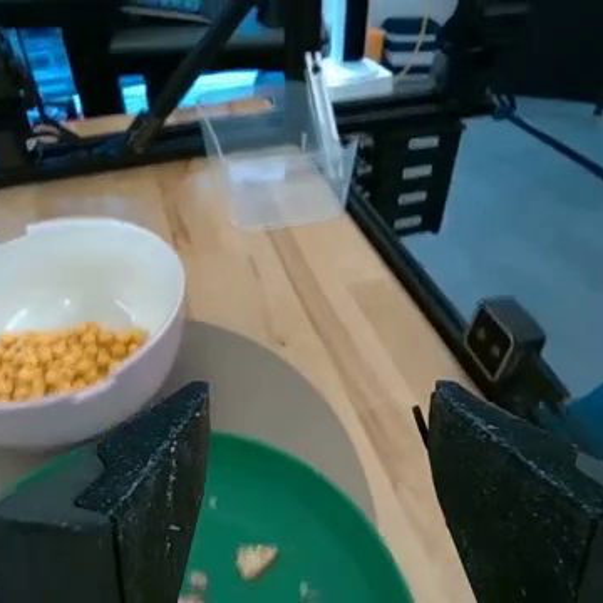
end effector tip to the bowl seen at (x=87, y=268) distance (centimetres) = 35.1
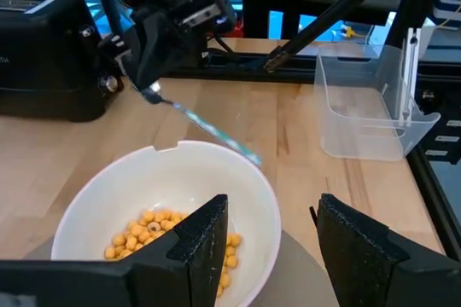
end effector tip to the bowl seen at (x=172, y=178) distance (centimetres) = 21.2
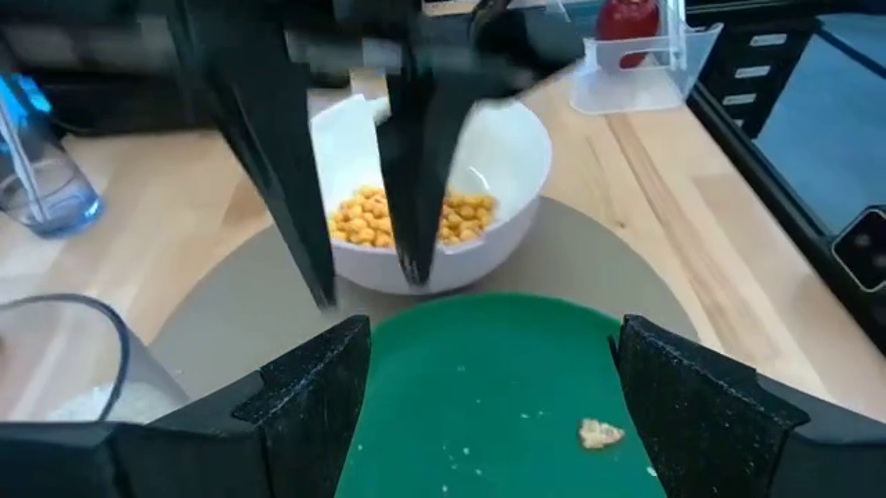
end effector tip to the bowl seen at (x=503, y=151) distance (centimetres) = 25.8
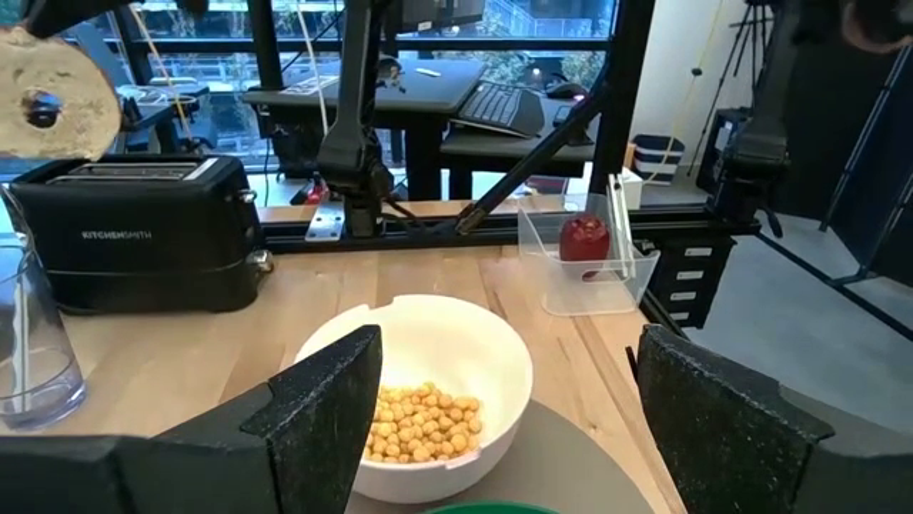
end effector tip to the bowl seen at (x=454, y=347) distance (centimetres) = 32.4
